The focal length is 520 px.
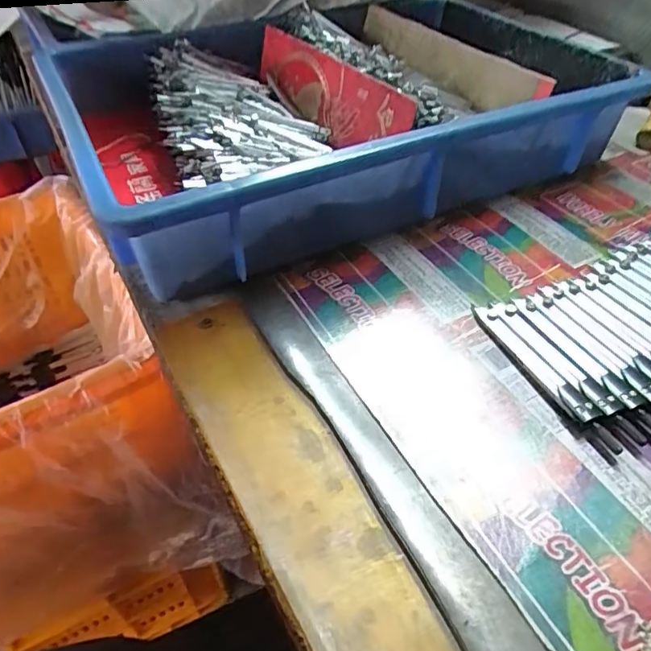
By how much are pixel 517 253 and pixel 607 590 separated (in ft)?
0.73

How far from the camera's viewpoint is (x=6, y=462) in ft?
1.45

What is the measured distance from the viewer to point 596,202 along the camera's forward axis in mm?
411

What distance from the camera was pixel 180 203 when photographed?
0.878 feet

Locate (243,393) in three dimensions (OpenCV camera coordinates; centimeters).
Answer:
(-4.4, 3.7, 28.3)

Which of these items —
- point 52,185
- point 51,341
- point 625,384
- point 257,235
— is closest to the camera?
point 625,384

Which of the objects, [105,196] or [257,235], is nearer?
[105,196]

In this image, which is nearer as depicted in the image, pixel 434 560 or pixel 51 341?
pixel 434 560

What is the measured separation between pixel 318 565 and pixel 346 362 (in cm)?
11.4

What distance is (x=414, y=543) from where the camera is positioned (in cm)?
22.3

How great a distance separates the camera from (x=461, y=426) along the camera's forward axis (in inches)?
10.49

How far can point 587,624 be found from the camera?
203mm

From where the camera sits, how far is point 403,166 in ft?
1.10

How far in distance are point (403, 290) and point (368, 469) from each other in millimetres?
134

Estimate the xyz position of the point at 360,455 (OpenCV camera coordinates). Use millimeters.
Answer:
(17, 63, 253)

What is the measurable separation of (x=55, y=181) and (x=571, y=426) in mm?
635

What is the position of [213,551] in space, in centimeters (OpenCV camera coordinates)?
(-12.5, 25.3, 58.8)

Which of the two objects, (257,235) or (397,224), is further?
(397,224)

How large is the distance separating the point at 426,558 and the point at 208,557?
444mm

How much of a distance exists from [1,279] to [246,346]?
0.53 metres

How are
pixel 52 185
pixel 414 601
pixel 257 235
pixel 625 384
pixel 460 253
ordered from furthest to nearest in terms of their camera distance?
pixel 52 185 → pixel 460 253 → pixel 257 235 → pixel 625 384 → pixel 414 601

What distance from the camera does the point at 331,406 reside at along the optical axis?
0.27 meters

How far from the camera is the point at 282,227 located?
1.068 feet
